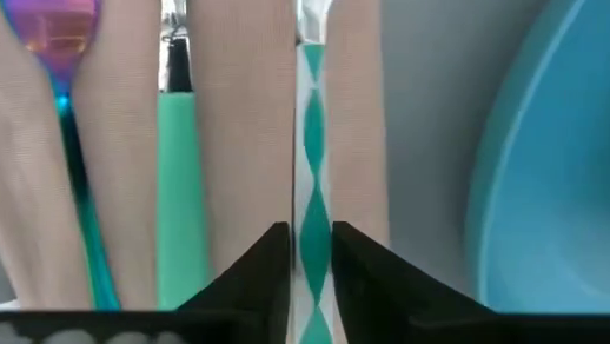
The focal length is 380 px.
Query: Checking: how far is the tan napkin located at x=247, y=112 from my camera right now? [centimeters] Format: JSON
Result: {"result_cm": 12.1}
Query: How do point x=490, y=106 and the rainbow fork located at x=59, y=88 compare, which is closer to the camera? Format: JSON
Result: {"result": "rainbow fork located at x=59, y=88"}
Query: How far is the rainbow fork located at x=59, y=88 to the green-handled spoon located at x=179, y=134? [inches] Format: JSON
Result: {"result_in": 1.4}
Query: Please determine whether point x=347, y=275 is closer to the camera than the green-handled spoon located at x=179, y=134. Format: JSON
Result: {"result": true}
